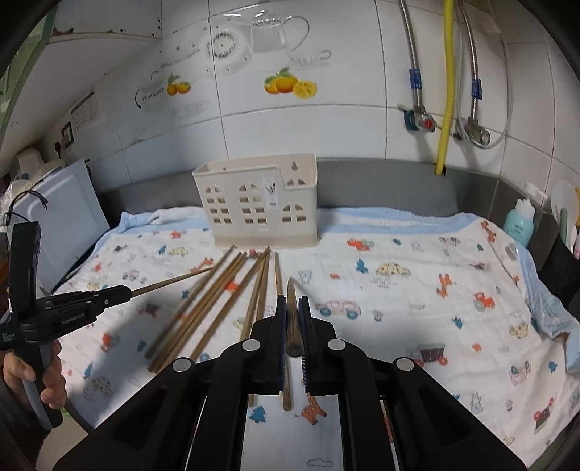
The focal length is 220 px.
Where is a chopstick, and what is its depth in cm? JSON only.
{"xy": [200, 285], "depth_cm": 31.8}
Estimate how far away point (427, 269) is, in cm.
29.4
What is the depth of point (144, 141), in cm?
43.3
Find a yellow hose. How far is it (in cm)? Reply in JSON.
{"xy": [444, 134], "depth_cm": 32.5}
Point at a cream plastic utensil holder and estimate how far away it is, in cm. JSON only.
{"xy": [256, 201], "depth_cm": 33.0}
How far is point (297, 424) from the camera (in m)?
0.157
